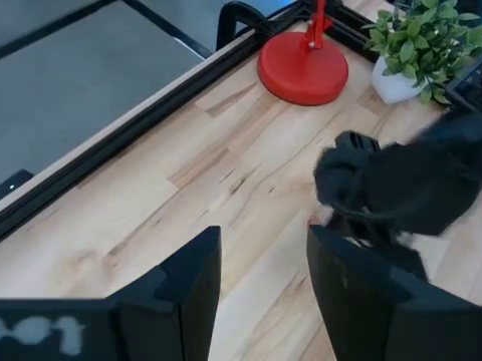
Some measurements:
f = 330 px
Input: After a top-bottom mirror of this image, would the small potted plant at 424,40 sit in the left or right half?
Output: right
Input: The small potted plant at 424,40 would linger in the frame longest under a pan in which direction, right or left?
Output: right
